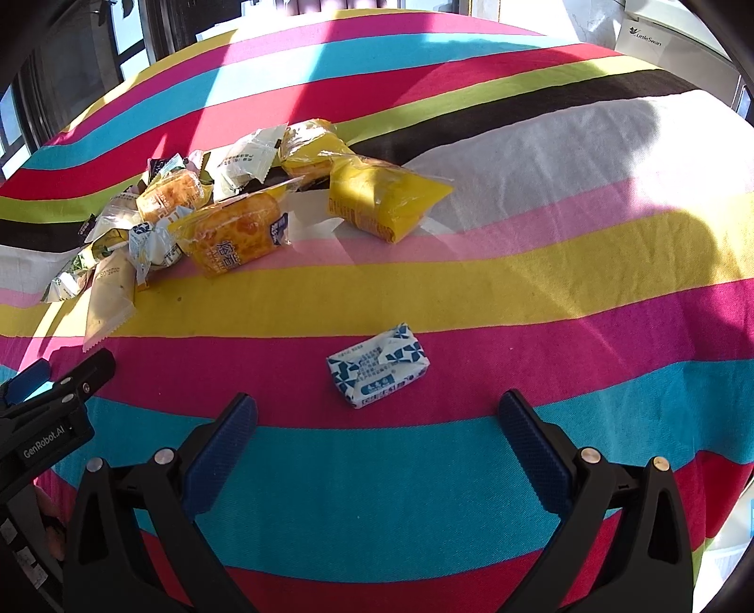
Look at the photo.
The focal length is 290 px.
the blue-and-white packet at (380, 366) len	37 mm
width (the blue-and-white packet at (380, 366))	23 mm
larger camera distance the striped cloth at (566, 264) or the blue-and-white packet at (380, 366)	the striped cloth
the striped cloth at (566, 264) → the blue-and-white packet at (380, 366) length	117 mm
